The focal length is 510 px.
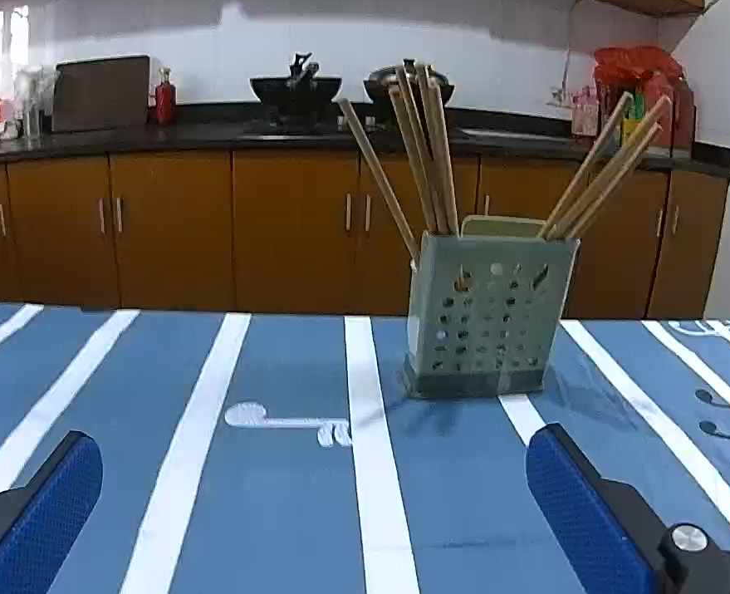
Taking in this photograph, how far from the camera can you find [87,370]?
423 millimetres

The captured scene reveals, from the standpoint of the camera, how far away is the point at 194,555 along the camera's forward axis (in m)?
0.25

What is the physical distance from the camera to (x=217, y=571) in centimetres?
24.4

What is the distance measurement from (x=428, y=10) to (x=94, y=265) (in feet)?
5.30

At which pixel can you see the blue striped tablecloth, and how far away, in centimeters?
(267, 544), 26.9 centimeters

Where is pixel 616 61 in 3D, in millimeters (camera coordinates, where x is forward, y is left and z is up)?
(1909, -1141, 1025)

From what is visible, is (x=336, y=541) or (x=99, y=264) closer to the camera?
(x=336, y=541)

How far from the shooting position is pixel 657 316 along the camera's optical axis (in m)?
1.87

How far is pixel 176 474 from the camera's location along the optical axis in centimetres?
31.5

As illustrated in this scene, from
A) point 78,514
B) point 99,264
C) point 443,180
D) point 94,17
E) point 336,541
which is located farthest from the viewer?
point 94,17

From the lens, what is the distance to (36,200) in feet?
4.48

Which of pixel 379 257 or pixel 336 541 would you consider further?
pixel 379 257

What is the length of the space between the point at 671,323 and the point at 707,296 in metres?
1.67

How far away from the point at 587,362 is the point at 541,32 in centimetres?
197.4

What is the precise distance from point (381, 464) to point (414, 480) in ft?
0.09

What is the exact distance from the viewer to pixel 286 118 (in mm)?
1659

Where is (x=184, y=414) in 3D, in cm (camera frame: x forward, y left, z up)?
(38.3, 14.2, -9.4)

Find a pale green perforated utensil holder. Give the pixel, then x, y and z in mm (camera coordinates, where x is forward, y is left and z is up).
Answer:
(487, 316), at (416, -102, -16)

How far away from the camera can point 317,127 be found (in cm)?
157.5
